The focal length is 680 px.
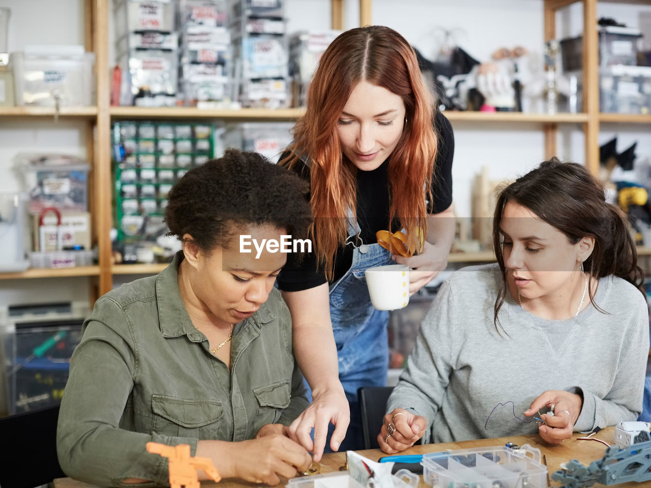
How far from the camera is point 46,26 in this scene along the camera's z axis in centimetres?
250

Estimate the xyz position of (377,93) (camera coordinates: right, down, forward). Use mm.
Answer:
(92, -265, 1197)

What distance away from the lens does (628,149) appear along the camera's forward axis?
2954 millimetres

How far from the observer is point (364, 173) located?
130 centimetres

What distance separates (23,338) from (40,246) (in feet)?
1.03

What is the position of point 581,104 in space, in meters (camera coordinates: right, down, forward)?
(1.08, -0.59, 2.85)

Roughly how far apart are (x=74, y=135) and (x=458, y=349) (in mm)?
1812

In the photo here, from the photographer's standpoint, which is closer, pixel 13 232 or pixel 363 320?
pixel 363 320

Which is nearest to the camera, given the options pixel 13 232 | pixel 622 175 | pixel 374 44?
pixel 374 44

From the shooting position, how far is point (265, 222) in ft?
3.16

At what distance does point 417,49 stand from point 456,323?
5.57 feet

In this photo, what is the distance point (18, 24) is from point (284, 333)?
1874mm

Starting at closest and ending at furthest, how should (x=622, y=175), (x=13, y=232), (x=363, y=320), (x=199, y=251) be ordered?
(x=199, y=251) → (x=363, y=320) → (x=13, y=232) → (x=622, y=175)

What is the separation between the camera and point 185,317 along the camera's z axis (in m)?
1.07

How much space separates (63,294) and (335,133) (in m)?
1.75

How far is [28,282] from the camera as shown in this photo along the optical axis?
2544 mm

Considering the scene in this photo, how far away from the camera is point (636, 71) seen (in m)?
2.84

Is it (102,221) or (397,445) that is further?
(102,221)

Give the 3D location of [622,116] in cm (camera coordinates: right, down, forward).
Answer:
(124, -53, 284)

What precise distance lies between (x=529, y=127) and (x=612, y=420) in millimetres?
2022

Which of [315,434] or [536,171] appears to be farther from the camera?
[536,171]

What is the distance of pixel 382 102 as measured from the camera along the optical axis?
3.94 feet

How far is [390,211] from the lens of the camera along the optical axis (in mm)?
1210
